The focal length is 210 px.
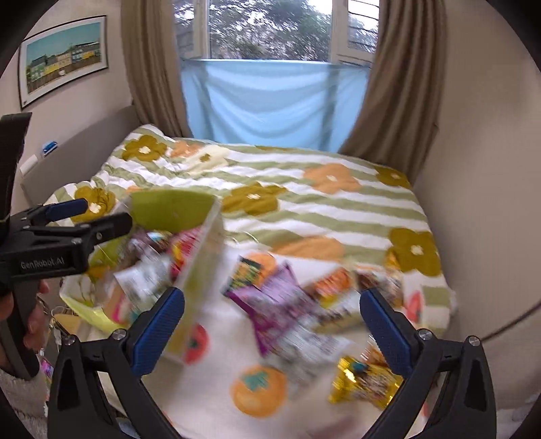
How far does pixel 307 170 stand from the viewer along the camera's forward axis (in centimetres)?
102.1

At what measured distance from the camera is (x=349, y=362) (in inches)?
10.54

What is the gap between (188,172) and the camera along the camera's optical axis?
102.8 centimetres

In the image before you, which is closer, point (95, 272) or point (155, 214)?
point (95, 272)

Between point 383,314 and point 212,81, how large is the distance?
63.90 inches

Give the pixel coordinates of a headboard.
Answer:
(85, 142)

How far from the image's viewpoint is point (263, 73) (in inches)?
42.73

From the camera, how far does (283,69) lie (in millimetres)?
1047

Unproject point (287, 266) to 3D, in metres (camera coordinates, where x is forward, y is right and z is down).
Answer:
(0.377, 0.031, 0.065)

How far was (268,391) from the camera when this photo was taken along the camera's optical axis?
0.25 metres

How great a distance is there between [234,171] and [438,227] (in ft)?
3.68

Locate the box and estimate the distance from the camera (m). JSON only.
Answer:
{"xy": [188, 237], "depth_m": 0.364}

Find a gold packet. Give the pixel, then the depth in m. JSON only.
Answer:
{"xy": [365, 382], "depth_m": 0.228}

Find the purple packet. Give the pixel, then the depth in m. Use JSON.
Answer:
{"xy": [280, 303], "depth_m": 0.301}

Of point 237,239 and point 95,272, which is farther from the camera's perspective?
point 237,239

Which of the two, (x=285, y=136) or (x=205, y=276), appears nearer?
(x=205, y=276)

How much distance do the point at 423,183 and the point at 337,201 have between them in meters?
0.69

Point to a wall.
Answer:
[480, 203]

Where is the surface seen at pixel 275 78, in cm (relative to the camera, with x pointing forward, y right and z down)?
(110.2, 3.1, -101.3)

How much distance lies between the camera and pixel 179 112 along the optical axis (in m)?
1.25

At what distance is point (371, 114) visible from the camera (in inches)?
37.67

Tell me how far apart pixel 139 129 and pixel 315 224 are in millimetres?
1338
